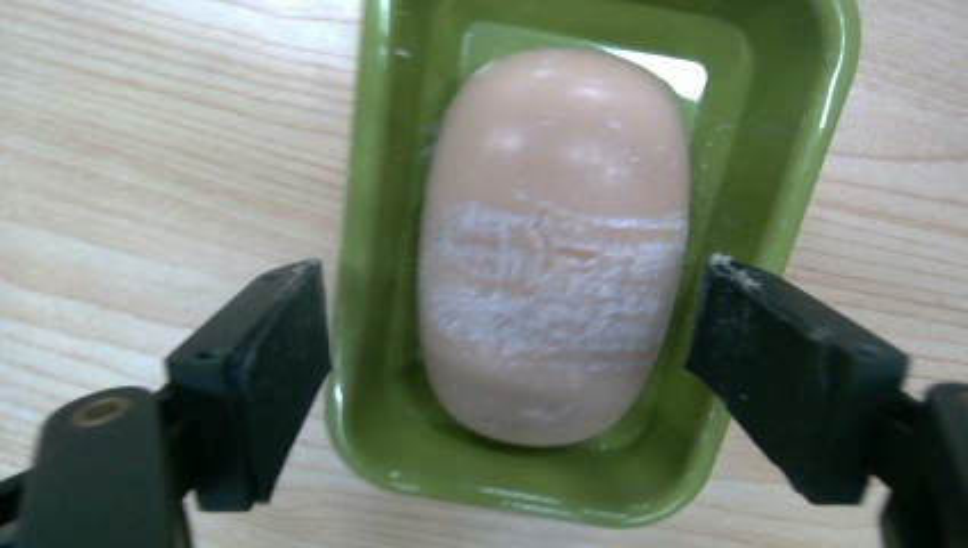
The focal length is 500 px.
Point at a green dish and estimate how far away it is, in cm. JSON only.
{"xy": [389, 172], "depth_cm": 9.8}
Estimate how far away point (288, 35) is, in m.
0.125
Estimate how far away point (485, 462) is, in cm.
12.2
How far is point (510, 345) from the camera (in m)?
0.090
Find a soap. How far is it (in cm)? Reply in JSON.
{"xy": [555, 240], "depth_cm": 8.3}
